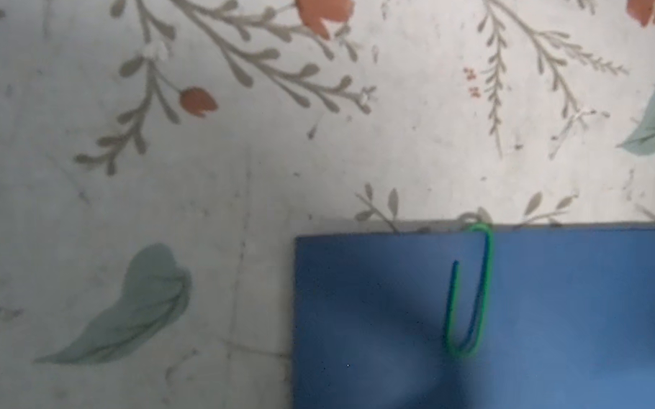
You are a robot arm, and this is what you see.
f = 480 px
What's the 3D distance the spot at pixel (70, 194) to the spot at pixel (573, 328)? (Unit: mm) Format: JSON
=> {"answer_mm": 109}
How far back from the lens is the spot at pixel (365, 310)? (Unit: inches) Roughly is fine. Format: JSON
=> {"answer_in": 4}
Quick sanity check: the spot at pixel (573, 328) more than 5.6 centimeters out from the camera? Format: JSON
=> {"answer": true}
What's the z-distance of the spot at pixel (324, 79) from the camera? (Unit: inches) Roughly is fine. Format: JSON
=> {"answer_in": 4}
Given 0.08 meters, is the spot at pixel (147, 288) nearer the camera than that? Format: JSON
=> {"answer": false}
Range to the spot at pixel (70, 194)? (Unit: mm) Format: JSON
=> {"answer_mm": 93}
